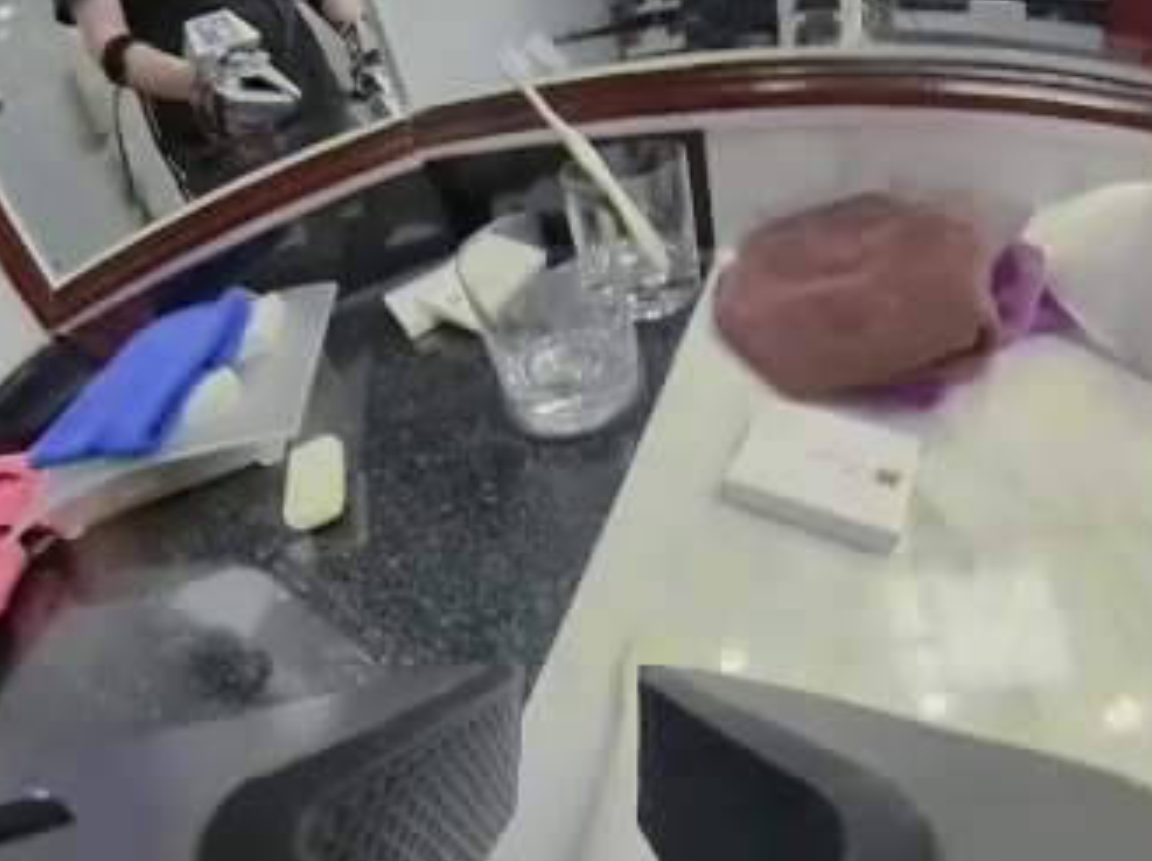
breadth of the small white box at (835, 474): 0.07 metres
the cloth at (127, 414) depth estimate: 0.26 metres
Euclidean distance the cup at (554, 327) to the small white box at (835, 474): 0.13 metres
deeper of the white toothbrush at (516, 64) and the cup at (554, 327): the white toothbrush
